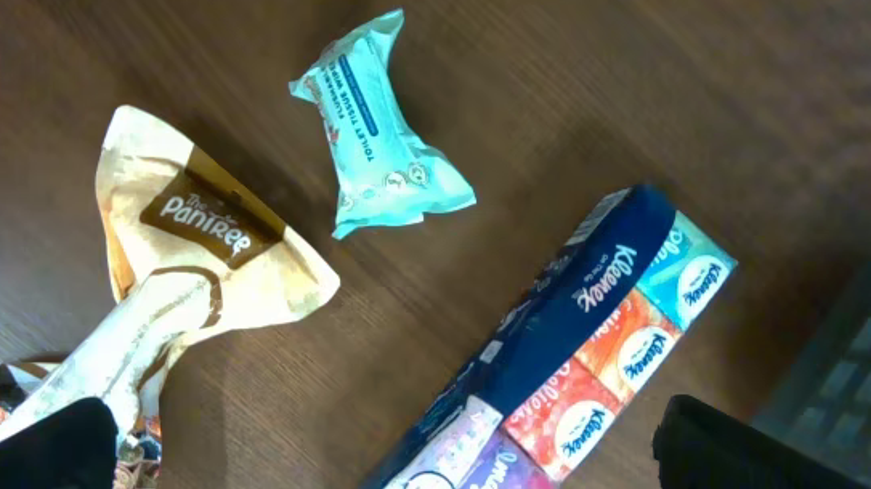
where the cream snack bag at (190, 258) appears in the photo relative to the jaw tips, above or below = Above
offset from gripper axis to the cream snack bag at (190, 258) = Left by 11.0 cm, then down by 5.2 cm
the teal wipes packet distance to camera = 28.2 cm
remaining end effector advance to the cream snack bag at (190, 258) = 16.4 cm
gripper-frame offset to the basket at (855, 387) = Right by 28.8 cm, then down by 15.5 cm, then forward by 18.5 cm
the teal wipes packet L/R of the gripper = Left
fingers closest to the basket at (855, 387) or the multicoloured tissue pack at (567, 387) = The multicoloured tissue pack
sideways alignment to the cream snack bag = Left by 11.0 cm
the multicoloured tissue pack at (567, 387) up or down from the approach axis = Down
